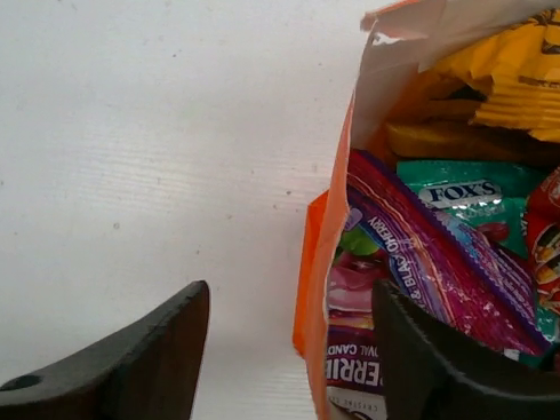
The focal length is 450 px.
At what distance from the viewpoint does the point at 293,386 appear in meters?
0.335

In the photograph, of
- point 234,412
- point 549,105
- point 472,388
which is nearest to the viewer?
point 472,388

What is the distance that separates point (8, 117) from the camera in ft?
1.194

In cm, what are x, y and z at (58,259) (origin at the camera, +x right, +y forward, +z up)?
(-16.7, 34.9, -3.7)

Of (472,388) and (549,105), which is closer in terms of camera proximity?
(472,388)

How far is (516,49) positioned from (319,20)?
253mm

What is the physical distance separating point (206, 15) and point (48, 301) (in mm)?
257

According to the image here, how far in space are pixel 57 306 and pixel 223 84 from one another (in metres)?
0.213

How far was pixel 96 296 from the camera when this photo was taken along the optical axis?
34.4 centimetres

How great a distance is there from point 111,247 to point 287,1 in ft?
0.810

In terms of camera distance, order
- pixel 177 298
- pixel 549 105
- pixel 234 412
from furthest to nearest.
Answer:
1. pixel 234 412
2. pixel 549 105
3. pixel 177 298

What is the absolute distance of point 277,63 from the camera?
0.371 metres

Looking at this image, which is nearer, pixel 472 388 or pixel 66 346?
pixel 472 388

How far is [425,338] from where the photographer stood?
0.300 feet

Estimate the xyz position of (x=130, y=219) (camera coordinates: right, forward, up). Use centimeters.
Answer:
(-11.4, 35.3, -0.7)

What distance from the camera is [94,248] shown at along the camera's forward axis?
0.350 m

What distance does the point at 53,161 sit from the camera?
14.15 inches

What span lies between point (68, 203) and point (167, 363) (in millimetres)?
287

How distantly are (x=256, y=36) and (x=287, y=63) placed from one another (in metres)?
0.035

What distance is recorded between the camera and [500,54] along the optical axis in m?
0.152

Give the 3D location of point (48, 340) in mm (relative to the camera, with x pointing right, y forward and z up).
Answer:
(-170, 340, -96)

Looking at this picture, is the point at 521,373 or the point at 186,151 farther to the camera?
the point at 186,151

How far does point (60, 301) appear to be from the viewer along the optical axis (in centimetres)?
34.4
